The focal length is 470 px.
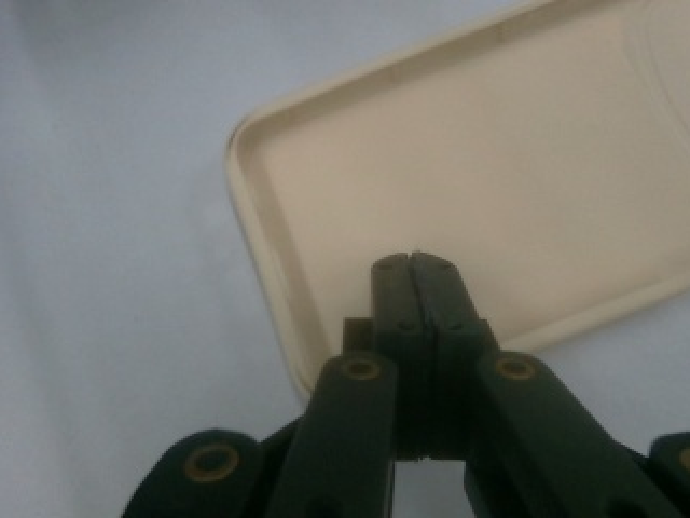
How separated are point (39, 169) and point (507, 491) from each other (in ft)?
0.482

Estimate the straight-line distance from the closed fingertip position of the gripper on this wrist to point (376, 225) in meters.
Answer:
0.019

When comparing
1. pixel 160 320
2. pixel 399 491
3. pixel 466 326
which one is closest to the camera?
pixel 466 326

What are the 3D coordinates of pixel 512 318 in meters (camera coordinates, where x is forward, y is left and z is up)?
(0.113, -0.041, -0.015)

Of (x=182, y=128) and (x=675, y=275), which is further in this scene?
(x=182, y=128)

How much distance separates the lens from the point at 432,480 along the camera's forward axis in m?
0.103

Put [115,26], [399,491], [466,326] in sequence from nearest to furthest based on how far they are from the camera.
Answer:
[466,326] < [399,491] < [115,26]

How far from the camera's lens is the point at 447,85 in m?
0.128

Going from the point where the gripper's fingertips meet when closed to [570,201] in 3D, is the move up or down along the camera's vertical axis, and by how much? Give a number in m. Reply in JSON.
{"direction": "up", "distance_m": 0.021}

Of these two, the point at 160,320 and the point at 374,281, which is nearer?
the point at 374,281

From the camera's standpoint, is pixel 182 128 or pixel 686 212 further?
pixel 182 128

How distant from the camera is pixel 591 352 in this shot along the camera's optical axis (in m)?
0.109

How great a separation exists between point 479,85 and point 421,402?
0.298 ft

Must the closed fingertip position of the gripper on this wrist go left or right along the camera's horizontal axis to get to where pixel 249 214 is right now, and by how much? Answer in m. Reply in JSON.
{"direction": "left", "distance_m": 0.039}

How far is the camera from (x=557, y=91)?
0.405 feet

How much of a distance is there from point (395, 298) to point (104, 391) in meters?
0.085

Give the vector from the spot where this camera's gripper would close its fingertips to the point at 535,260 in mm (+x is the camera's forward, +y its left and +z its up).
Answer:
(3, -34, 6)

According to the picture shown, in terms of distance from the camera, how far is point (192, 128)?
13.6cm

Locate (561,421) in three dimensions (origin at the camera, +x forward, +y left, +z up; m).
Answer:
(0.057, -0.027, -0.020)

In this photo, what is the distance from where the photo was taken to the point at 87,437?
0.120 meters

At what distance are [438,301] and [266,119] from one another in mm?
79

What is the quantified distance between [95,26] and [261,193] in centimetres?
8.1

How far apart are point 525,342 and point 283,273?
6.3 centimetres

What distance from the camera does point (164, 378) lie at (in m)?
0.121

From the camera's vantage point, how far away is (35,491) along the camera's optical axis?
0.118 meters

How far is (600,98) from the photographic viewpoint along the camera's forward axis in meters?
0.122

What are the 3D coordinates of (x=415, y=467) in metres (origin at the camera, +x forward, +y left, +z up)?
(0.101, -0.015, -0.045)
